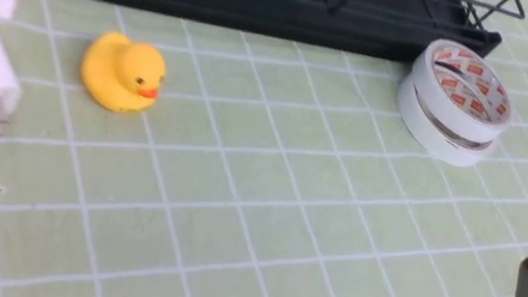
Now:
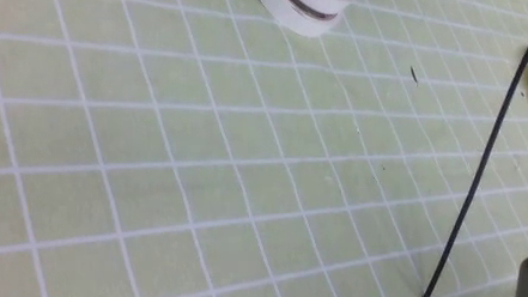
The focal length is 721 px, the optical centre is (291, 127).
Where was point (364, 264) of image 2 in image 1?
out of view
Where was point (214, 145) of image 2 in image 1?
[380, 295]
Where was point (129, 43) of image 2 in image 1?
[293, 196]
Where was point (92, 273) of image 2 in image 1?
out of view
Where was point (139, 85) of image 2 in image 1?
[304, 239]
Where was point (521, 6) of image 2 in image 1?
out of view
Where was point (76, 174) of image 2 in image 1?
out of view
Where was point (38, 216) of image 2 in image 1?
out of view
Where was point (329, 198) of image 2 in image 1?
out of view
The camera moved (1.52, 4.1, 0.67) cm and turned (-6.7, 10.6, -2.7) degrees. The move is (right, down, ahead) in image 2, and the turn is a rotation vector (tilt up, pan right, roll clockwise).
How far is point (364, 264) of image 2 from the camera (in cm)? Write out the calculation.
In image 1: out of view, so can't triangulate
Depth by eye ≈ 50.6 cm
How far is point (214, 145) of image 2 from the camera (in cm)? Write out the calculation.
In image 1: (380, 295)
Lens distortion: small
Corrected for the turn = (380, 295) rotated by (6.7, -10.6, 2.7) degrees = (240, 208)
Parallax in y = 208 − 145 = 63 px
Pixels from centre = 208 − 127 = 81 px
Depth = (focal length × move down − pixels from centre × move ahead) / parallax = (721 × 4.1 − 81 × 0.67) / 63 = (2956.1 − 54.27) / 63 = 2901.83 / 63 = 46.1 cm
